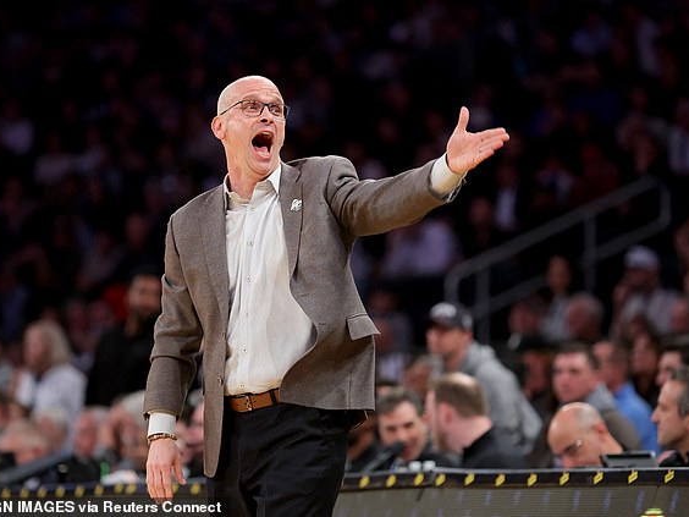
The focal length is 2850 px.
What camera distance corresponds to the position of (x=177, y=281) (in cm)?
861

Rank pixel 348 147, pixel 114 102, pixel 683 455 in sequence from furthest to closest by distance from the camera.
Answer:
1. pixel 114 102
2. pixel 348 147
3. pixel 683 455

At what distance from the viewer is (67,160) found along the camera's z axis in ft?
96.5

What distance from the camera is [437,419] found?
14.6 metres

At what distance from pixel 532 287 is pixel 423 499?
12756 mm

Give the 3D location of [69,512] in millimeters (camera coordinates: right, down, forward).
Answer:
(-994, 917, 10292)

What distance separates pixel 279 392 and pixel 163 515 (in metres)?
2.26

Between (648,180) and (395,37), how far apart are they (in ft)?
21.7

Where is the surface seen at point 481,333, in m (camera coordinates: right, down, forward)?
(1.09, 0.59, 22.54)

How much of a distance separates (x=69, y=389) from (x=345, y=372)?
13.3m

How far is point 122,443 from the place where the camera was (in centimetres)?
1653

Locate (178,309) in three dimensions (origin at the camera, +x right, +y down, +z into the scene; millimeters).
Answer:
(-497, 154, 8568)

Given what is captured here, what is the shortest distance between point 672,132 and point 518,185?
1.45 meters

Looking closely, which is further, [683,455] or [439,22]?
[439,22]

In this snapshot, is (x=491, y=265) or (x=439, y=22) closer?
(x=491, y=265)

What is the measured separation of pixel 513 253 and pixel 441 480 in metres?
12.9

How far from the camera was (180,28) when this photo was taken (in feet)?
101

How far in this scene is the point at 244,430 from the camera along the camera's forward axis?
7964 millimetres

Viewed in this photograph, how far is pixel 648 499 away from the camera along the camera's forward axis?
28.8ft

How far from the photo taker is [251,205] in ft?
27.4

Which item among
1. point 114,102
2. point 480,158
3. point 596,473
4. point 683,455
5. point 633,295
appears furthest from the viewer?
point 114,102

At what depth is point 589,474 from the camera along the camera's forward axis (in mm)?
9027
